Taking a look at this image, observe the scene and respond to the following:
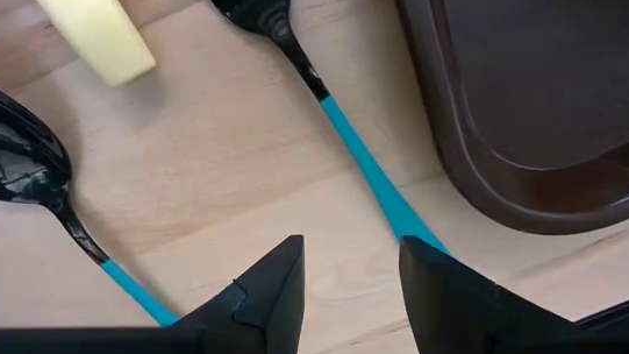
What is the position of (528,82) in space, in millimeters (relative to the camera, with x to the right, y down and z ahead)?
(87, -38, 151)

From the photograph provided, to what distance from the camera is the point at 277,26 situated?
0.131 m

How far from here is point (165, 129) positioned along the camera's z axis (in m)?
0.141

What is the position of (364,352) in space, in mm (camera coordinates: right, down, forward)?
(27, 96, 202)

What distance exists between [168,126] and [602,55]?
17.4cm

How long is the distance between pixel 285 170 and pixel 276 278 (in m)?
0.082

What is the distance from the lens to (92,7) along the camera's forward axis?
0.115 meters

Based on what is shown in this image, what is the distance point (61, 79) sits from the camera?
0.426ft

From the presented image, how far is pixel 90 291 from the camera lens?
6.45 inches

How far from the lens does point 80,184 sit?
14.5 cm

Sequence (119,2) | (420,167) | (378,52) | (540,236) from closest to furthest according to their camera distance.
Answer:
(119,2)
(378,52)
(420,167)
(540,236)

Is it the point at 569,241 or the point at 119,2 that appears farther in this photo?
the point at 569,241

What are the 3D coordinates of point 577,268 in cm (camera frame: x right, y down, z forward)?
(14.3, 5.0, 19.9)

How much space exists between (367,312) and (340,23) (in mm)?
137

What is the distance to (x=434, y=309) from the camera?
79mm

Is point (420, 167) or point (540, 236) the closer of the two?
point (420, 167)

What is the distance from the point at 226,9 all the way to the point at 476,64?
95 millimetres

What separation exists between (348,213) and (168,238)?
0.254ft

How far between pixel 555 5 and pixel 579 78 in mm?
33

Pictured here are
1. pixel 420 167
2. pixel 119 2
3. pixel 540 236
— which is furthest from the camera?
pixel 540 236

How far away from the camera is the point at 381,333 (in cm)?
19.8

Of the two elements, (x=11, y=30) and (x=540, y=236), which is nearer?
(x=11, y=30)

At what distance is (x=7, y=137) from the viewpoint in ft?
0.412
